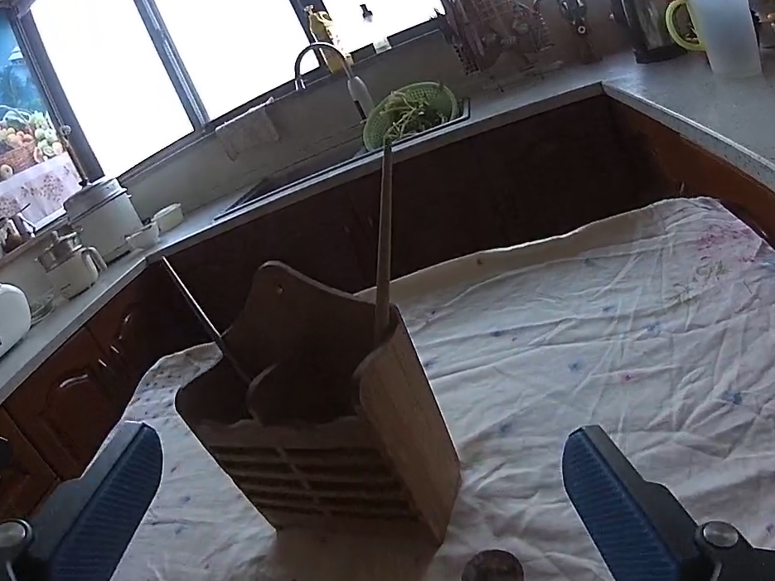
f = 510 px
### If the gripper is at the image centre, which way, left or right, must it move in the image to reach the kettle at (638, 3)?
right

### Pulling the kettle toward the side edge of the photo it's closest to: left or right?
right

